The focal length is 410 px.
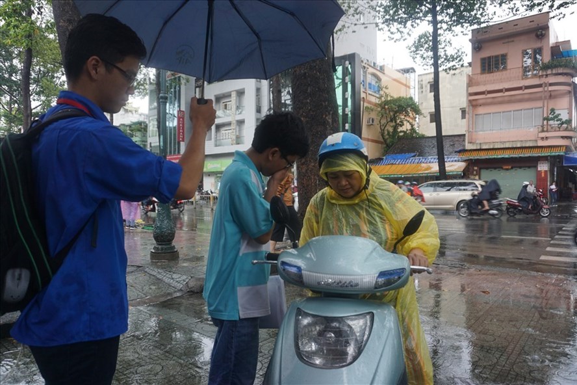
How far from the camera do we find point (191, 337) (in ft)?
11.9

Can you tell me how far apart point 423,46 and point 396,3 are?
241 cm

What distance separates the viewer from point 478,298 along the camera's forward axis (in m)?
4.94

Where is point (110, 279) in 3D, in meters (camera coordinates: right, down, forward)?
(-0.56, 0.27, 1.27)

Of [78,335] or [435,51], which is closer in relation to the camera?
[78,335]

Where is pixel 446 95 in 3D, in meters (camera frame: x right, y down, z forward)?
(12.56, -7.69, 32.47)

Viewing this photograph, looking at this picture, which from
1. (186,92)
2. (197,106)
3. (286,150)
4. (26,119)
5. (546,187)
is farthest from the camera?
(186,92)

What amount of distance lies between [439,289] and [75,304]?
5.09 meters

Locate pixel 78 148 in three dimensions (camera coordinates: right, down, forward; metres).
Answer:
(-0.61, -0.13, 1.18)

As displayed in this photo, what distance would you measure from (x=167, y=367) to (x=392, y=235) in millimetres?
2077

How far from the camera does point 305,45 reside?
2.43m

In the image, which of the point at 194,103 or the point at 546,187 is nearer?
the point at 194,103

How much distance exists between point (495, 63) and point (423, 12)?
775cm

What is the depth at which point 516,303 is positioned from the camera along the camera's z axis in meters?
4.72

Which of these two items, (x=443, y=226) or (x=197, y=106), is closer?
(x=197, y=106)

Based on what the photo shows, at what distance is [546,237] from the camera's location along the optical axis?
10.3m

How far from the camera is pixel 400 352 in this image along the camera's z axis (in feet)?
4.99

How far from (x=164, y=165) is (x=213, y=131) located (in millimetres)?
34702

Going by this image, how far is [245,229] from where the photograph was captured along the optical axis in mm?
1759

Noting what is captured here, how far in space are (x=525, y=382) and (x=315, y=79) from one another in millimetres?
3476

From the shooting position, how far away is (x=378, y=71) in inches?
1239

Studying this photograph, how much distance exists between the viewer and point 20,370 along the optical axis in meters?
3.02

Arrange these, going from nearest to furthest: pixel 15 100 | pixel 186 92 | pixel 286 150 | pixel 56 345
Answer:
pixel 56 345
pixel 286 150
pixel 15 100
pixel 186 92
